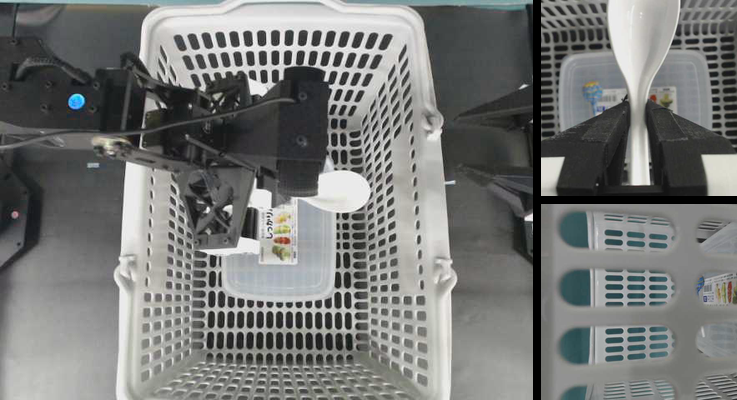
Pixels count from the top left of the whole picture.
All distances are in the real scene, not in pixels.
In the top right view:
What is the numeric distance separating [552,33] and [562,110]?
16.1cm

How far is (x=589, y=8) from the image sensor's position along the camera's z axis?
0.37 metres

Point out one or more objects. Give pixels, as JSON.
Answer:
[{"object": "glossy white chinese spoon", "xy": [642, 36]}]

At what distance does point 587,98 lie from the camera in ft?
1.11

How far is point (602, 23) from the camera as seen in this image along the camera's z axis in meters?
0.43

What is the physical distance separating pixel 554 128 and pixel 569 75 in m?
0.13

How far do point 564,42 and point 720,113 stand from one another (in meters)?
0.29

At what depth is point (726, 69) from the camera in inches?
17.24

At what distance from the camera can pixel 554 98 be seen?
0.44 metres

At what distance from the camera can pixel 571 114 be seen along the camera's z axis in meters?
0.36

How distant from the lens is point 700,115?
1.175 feet

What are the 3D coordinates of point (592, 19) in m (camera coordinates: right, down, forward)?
(-0.073, -0.122, 0.404)

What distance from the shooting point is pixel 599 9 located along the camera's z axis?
374mm

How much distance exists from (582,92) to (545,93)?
0.14 meters

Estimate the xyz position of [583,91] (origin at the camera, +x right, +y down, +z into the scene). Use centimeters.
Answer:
(-7.2, -0.9, 33.8)
